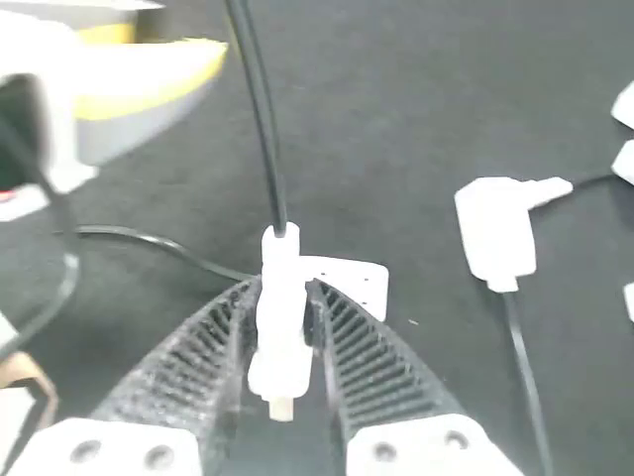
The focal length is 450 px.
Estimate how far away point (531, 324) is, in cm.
23.8
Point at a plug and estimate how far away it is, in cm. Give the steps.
Pixel: (493, 205)
Edges: (513, 179), (513, 291)
Apparent span = 291 - 179 = 112 px
Actual span ≈ 5.7 cm
Distance = focal length * actual span / apparent span = 450 * 5.7 / 112 = 22.9 cm
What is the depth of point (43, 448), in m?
0.07
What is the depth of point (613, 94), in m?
0.28
